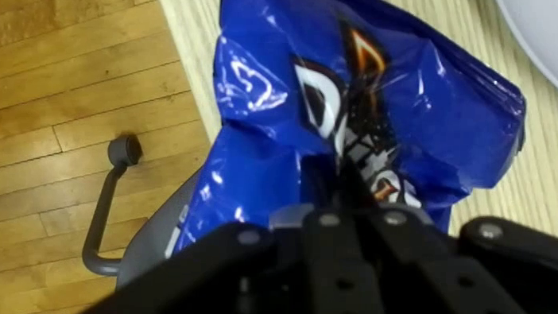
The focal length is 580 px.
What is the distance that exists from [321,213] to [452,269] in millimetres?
34

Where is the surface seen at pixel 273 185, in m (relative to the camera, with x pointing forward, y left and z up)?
(0.156, 0.002, -0.008)

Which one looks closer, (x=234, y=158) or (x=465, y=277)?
(x=465, y=277)

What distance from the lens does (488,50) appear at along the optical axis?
0.966 feet

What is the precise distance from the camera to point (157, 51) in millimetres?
1013

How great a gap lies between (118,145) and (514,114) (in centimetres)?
95.6

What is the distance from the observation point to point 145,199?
1.121 metres

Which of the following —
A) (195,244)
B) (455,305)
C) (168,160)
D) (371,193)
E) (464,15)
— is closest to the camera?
(455,305)

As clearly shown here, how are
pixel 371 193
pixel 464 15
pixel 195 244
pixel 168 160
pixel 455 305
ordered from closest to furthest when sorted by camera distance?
pixel 455 305
pixel 195 244
pixel 371 193
pixel 464 15
pixel 168 160

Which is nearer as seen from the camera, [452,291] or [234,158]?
[452,291]

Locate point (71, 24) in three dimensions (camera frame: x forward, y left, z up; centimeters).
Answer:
(101.1, 37.4, 23.9)

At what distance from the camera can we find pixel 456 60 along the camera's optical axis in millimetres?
161

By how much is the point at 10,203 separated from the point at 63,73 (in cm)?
31.8

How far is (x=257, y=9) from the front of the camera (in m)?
0.148

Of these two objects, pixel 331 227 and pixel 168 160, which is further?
pixel 168 160

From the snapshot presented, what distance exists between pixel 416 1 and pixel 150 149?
0.853 m

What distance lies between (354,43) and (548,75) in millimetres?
156

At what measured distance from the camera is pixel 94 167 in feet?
3.634

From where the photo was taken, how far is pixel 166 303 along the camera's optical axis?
0.099 m

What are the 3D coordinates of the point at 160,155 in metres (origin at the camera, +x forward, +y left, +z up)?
(1.083, 0.223, 0.003)

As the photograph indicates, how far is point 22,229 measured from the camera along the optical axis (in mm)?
1178

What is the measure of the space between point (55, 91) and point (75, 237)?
0.310m

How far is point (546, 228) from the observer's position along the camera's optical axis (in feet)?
1.067
